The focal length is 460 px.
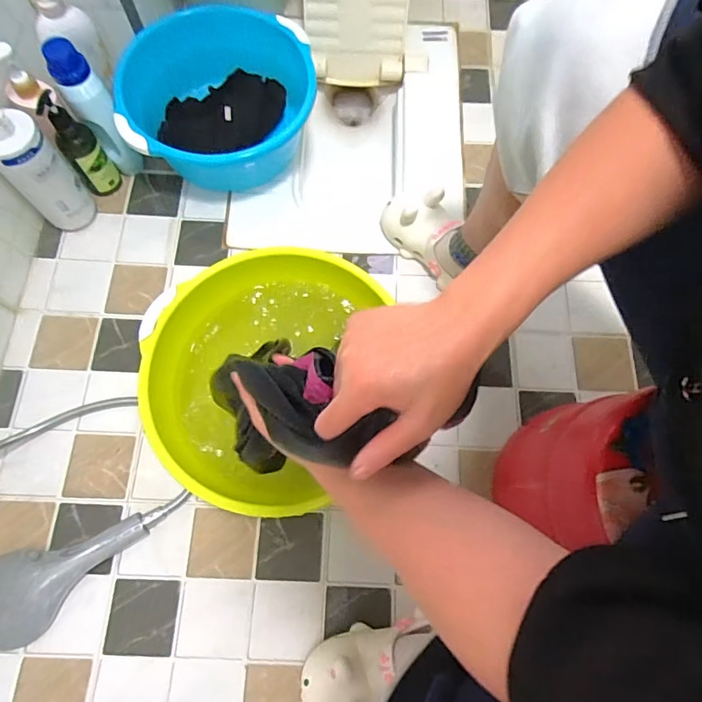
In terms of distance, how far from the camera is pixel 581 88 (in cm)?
38.3

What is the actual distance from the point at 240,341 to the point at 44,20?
2.074 feet

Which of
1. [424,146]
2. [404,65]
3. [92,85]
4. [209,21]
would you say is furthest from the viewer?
[424,146]

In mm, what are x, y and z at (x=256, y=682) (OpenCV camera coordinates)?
(-127, 445, 620)

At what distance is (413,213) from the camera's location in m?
0.765

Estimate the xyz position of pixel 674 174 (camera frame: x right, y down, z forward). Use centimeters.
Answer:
(18.7, -10.2, 26.7)

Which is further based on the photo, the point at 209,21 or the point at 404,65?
the point at 404,65

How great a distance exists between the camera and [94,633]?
24.83 inches

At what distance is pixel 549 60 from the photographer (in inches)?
15.72

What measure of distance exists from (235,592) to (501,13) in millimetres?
1249

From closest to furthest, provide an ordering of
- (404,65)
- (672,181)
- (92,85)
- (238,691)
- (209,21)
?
(672,181), (238,691), (92,85), (209,21), (404,65)

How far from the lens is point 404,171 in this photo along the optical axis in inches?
45.57

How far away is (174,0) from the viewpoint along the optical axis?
2.994 ft

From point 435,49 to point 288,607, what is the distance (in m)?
1.142

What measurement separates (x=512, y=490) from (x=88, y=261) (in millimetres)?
798

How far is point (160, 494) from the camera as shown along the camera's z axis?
698 millimetres

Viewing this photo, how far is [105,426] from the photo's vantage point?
72.6cm

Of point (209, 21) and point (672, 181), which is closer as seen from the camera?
point (672, 181)

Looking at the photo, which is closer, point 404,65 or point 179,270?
point 179,270

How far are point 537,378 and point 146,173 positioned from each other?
81.5cm

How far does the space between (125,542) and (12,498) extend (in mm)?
190

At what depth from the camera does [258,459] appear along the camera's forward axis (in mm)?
486

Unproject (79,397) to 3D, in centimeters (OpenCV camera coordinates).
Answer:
(-43.7, 7.4, 74.2)
